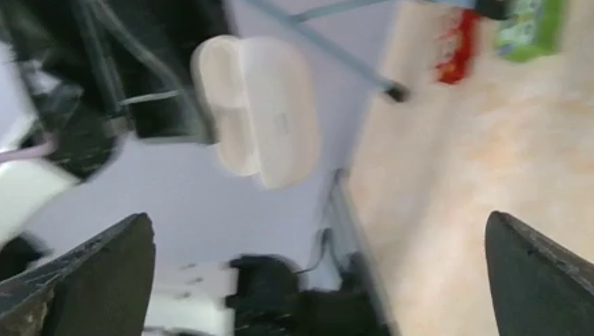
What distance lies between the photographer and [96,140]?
0.44 m

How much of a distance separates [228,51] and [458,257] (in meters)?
0.29

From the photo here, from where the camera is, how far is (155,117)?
0.31m

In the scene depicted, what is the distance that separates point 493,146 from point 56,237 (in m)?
0.71

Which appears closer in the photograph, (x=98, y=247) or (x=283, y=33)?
(x=98, y=247)

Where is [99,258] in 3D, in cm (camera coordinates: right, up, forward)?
(-3.6, -1.7, 11.3)

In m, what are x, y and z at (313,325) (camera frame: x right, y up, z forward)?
(0.018, -0.161, 0.616)

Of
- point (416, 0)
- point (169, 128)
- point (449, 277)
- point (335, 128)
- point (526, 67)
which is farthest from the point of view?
point (335, 128)

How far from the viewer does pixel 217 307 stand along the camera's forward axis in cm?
58.5

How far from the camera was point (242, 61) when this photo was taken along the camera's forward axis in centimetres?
23.2

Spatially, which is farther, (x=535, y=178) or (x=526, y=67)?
(x=526, y=67)

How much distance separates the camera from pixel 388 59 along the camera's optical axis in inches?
28.56

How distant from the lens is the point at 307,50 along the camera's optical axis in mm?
830

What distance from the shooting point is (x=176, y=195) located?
2.995 ft

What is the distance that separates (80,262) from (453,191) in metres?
0.42

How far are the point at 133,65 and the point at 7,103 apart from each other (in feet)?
1.96

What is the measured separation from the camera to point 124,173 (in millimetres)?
886

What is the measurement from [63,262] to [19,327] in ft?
0.08

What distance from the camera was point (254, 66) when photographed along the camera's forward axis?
0.761 ft

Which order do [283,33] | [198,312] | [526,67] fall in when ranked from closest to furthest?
[526,67], [198,312], [283,33]

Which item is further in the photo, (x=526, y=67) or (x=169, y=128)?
(x=526, y=67)

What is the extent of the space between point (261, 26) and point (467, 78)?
1.255 feet

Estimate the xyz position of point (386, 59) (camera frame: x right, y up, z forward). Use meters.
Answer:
(0.113, 0.137, 0.742)
